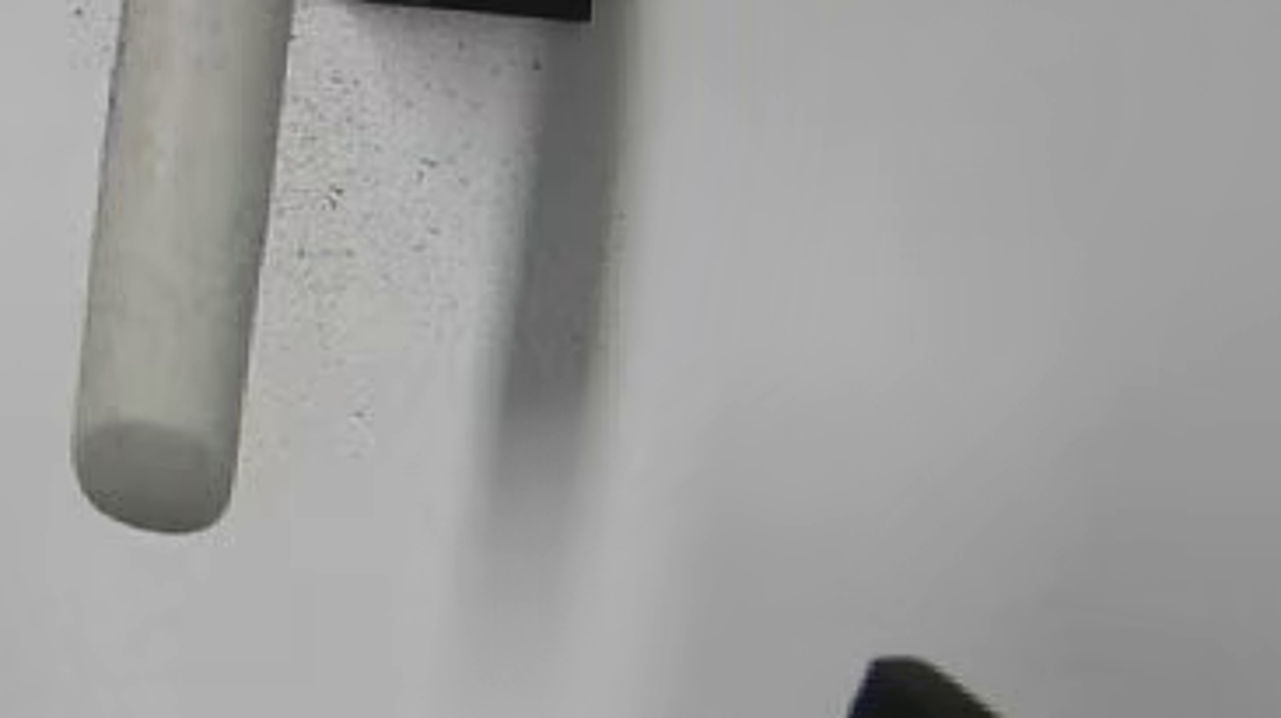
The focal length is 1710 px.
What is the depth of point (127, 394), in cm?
18.8
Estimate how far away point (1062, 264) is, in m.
0.316
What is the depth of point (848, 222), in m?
0.320
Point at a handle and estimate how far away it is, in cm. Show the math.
Location: (187, 166)
Edges: (112, 89), (279, 110)
Size in the image = √((279 - 112)² + (110 - 89)²) = 168 px
Real size ≈ 1.8 cm
Depth = focal length × real size / size in the image = 1710 × 1.8 / 168 = 18.3 cm
